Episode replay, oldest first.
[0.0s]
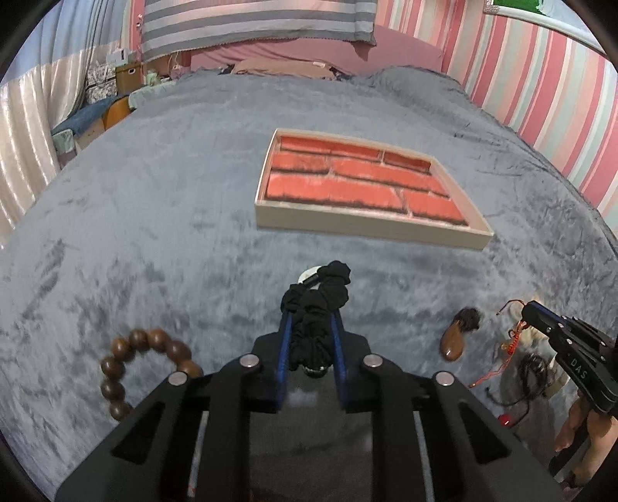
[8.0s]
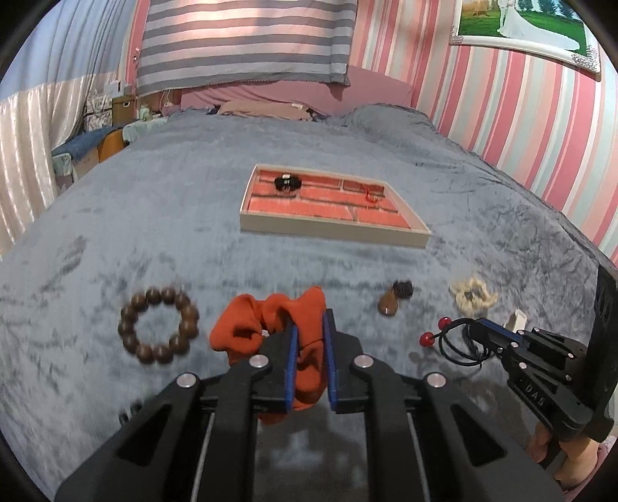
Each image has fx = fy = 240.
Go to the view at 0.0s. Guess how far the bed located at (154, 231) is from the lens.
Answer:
0.233 m
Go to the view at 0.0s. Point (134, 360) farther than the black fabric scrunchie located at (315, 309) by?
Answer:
0.026 m
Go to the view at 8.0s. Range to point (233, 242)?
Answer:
0.329 m
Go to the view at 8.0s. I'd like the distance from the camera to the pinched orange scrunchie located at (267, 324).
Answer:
0.112 m
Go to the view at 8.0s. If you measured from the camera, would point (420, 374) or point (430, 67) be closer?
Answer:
point (420, 374)
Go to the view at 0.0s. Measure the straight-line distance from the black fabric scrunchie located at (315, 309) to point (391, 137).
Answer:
0.590 m
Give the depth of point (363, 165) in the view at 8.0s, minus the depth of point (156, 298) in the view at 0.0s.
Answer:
0.596 m
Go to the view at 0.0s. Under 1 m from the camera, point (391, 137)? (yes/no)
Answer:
yes
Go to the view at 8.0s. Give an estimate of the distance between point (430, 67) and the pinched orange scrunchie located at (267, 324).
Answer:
2.391 m
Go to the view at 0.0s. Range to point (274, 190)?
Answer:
0.311 m
